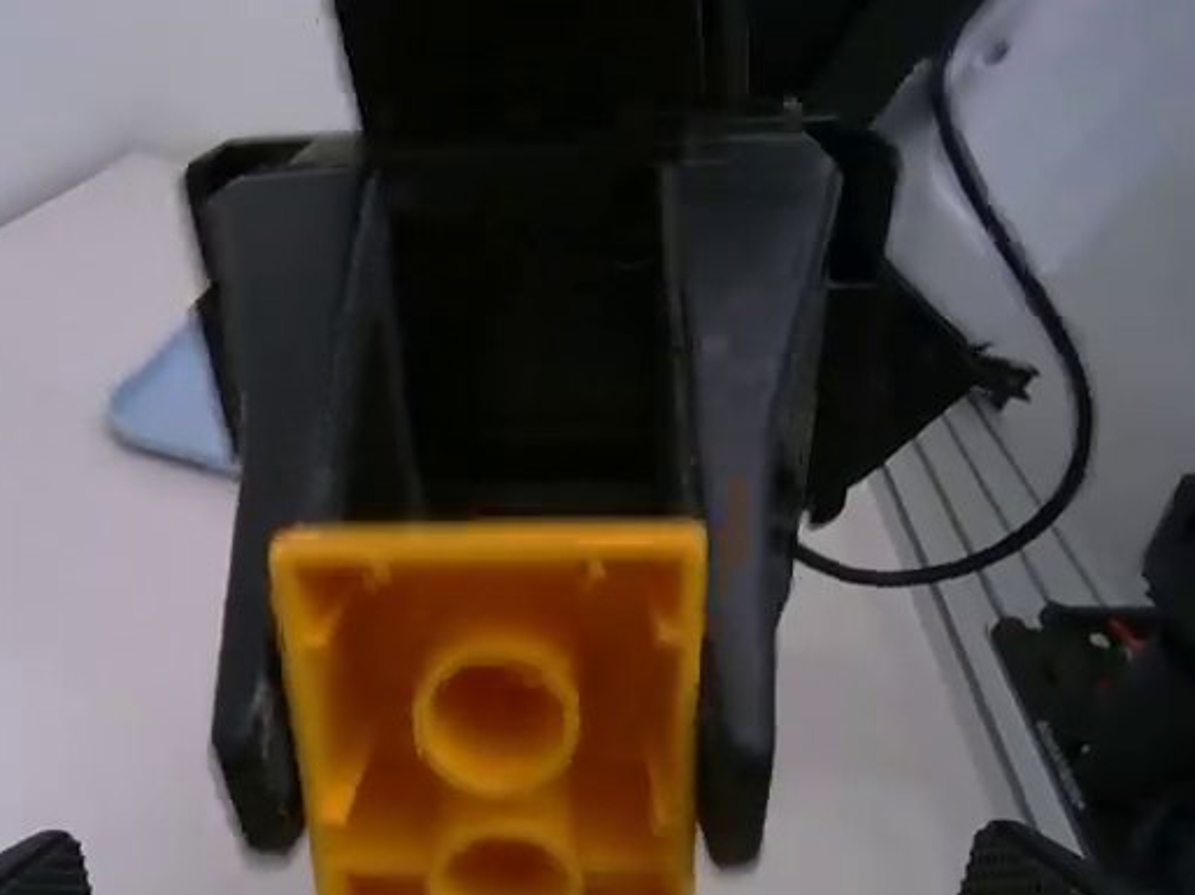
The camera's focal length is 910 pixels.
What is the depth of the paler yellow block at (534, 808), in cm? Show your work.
Physical size: about 3.0 cm
Edge pixels: (308, 808), (693, 808)
Size in the image = 693 - 308 = 385 px
Distance = focal length * physical size / size in the image = 910 * 3.0 / 385 = 7.1 cm
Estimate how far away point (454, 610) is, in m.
0.07
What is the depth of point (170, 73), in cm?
79.9
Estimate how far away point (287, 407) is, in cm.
8.9
